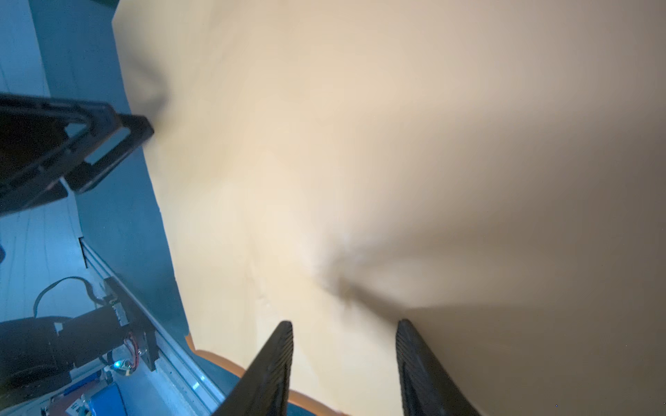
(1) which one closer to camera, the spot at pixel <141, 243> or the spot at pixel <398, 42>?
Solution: The spot at pixel <398, 42>
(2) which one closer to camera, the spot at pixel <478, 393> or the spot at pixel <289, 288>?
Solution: The spot at pixel <478, 393>
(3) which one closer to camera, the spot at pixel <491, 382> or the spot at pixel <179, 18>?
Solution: The spot at pixel <491, 382>
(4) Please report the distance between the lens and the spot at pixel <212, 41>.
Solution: 126 millimeters
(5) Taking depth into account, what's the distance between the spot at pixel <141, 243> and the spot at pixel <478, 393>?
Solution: 357 millimeters
